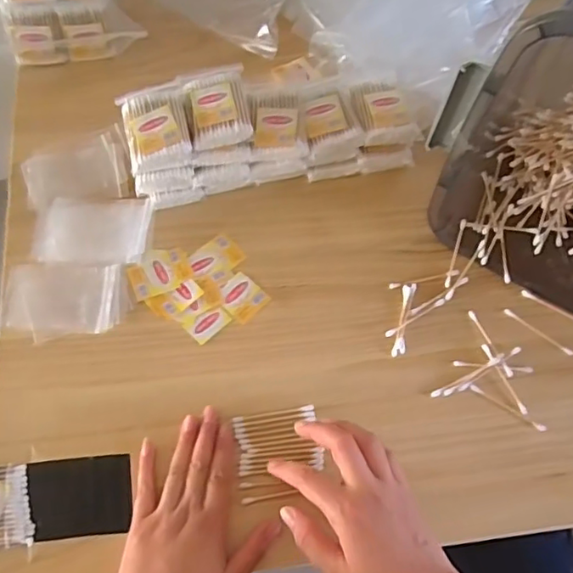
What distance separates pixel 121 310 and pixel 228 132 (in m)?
0.193

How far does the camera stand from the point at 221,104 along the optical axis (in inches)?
21.15

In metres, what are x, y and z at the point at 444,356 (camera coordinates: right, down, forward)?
(0.144, 0.064, 0.524)

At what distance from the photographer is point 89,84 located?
0.675 m

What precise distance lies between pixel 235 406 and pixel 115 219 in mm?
223

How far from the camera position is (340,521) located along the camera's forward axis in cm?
40.0

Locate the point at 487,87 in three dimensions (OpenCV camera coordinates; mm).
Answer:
(152, -151, 442)

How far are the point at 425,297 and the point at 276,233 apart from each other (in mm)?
161

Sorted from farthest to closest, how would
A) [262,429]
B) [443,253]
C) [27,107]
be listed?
[27,107] > [443,253] > [262,429]

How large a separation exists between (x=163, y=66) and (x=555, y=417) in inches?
22.26

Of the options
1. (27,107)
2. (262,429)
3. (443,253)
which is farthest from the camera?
(27,107)

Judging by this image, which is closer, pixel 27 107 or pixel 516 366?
pixel 516 366

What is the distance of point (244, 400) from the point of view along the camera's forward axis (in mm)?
510

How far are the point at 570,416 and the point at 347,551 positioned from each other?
24.8cm

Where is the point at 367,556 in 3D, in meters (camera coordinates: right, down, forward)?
(0.055, 0.183, 0.385)

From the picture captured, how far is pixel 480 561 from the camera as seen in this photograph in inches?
18.34

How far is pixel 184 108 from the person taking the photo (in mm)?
543

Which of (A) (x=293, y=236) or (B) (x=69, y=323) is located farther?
(A) (x=293, y=236)

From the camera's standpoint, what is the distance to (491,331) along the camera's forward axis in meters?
0.538

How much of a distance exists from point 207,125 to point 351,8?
0.815 feet

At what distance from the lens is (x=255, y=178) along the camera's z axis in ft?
1.866

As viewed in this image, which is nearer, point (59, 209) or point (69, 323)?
point (69, 323)

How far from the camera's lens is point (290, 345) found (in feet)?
1.741
